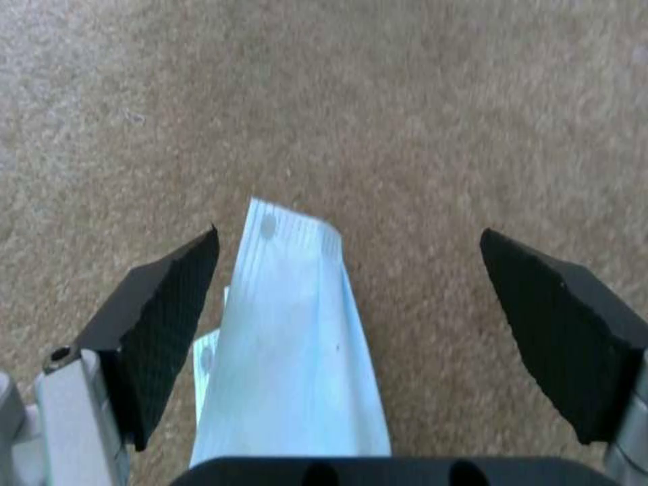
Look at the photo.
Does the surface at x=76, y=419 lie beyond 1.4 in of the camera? Yes.
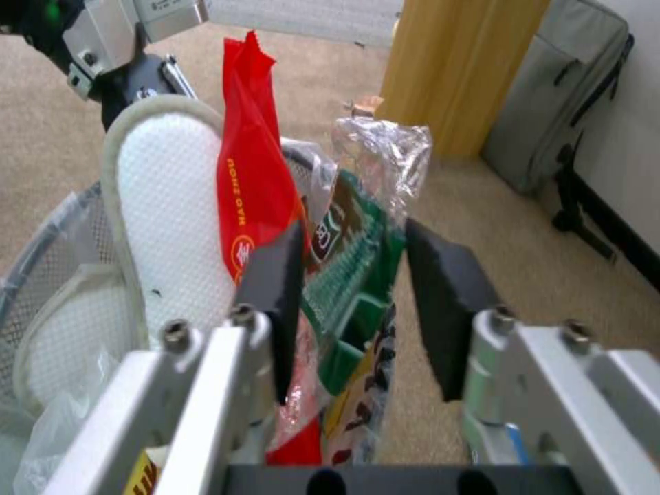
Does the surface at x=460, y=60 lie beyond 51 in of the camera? No.
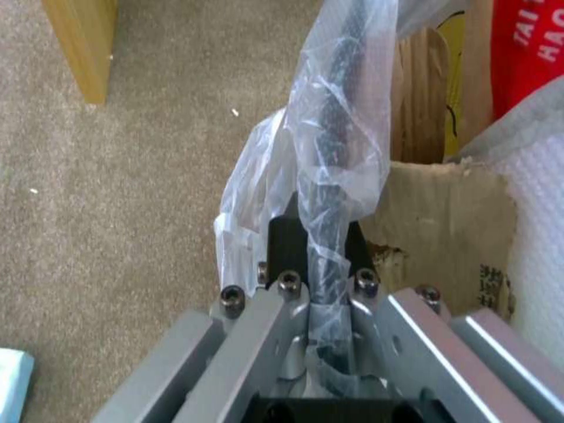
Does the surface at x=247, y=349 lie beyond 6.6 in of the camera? No.
